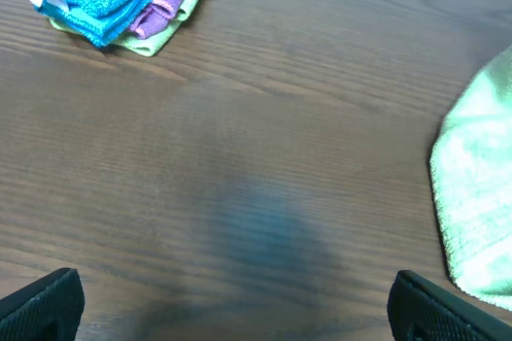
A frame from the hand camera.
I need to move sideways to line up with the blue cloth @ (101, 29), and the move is 10 cm to the left.
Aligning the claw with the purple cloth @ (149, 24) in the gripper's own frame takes 7 cm to the left and 6 cm up.
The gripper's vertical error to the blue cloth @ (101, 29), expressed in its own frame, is 6 cm up.
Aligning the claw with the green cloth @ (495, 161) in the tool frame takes 22 cm to the right and 4 cm down.
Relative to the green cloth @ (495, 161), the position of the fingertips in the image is lower.
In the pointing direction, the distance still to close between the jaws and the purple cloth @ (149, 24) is 25 cm.
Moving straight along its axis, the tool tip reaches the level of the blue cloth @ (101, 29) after 21 cm.
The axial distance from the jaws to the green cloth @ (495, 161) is 18 cm.
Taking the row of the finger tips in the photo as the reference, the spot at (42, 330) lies below it.
